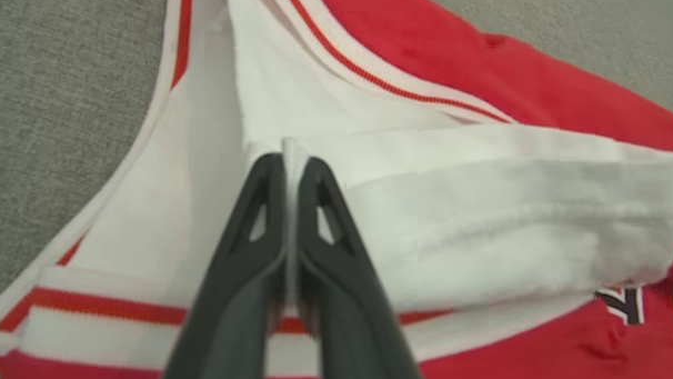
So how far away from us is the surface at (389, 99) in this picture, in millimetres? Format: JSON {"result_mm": 188}
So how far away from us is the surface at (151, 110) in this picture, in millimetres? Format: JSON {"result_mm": 147}
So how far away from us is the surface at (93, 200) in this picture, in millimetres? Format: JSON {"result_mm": 130}
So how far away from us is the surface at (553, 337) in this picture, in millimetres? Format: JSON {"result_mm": 188}
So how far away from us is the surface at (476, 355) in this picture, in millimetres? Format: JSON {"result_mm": 171}
